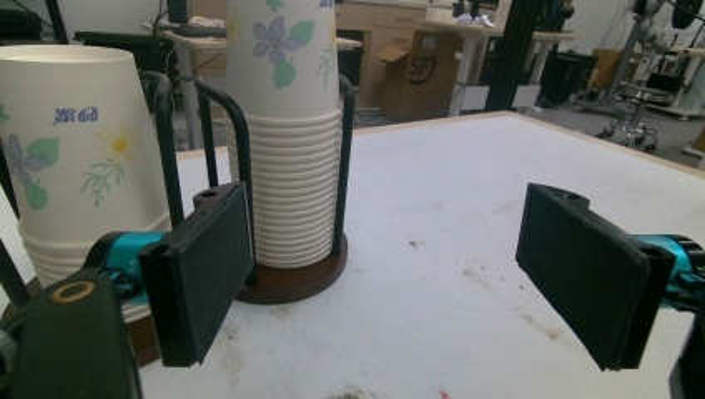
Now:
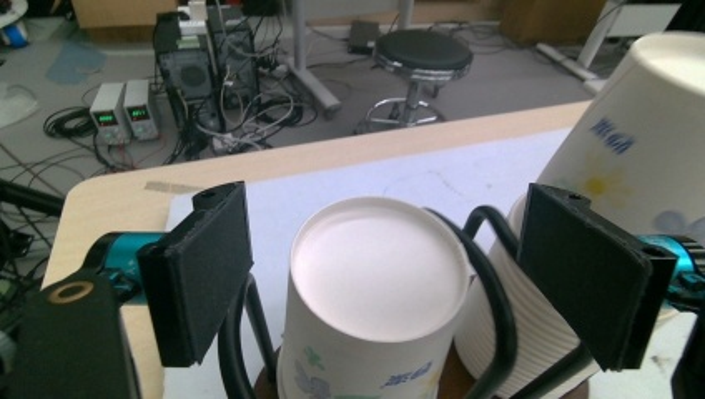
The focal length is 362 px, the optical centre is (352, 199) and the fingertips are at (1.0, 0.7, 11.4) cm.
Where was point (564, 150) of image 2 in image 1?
[222, 25]
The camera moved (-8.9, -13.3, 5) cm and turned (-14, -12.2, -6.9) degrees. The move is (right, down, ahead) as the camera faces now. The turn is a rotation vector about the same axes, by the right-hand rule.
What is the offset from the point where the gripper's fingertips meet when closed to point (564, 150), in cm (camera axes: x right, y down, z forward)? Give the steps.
Match in image 1: (222, 25)
Lens distortion: small
With the camera's turn undone = (222, 25) rotated by (14, 12.2, 6.9) degrees = (319, -100)
Disparity in y = -100 − 150 = -250 px
Pixels from centre = -100 − 199 = -299 px
Depth = (focal length × move down − pixels from centre × move ahead) / disparity = (362 × (-13.3) − (-299) × 5) / (-250) = (-4814.6 − (-1495)) / (-250) = -3319.6 / (-250) = 13.3 cm
Right of the camera = (x − centre x) × depth / focal length = (564 − 352) × 13.3 / 362 = 7.8 cm
Down from the camera = (y − centre y) × depth / focal length = (150 − 199) × 13.3 / 362 = -1.8 cm
From the fingertips = (right, down, depth) − fingertips = (7.8, -1.8, 13.3) − (1.0, 0.7, 11.4) = (6.8, -2.5, 1.9) cm
If I closed now, would that point be between the fingertips? no
